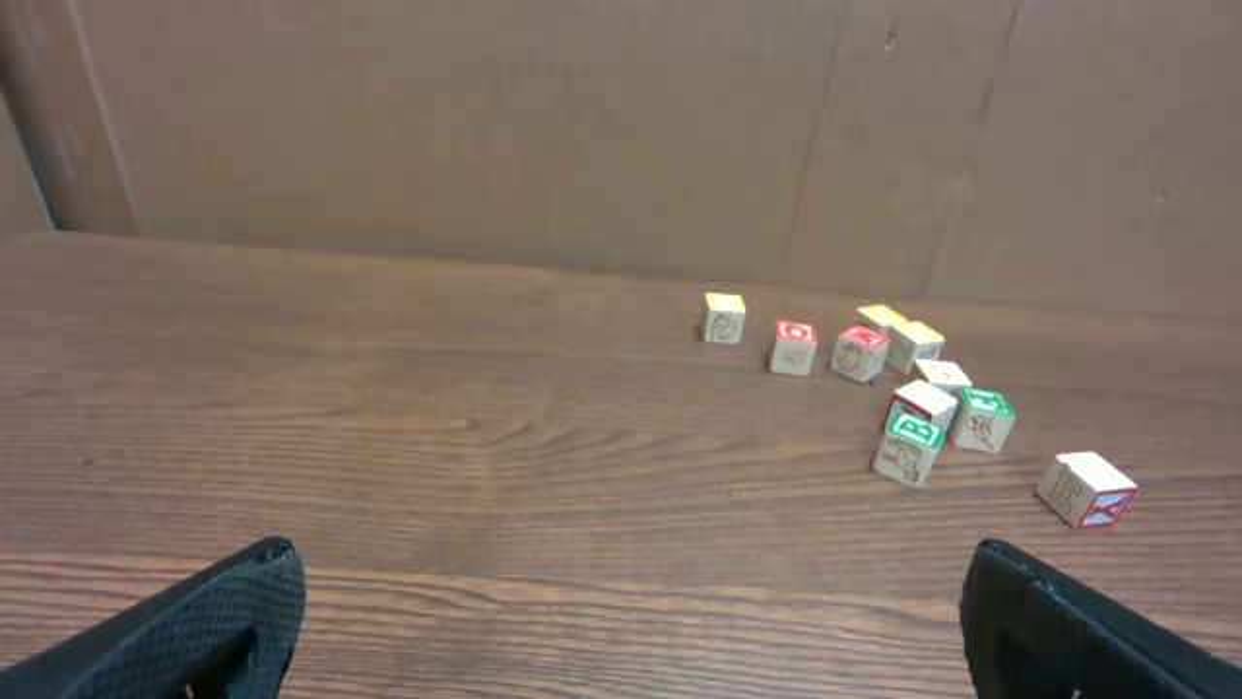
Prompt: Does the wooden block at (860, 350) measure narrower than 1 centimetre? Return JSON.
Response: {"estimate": false}

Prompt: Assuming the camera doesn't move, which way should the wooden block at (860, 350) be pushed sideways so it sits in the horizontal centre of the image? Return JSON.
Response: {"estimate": "left"}

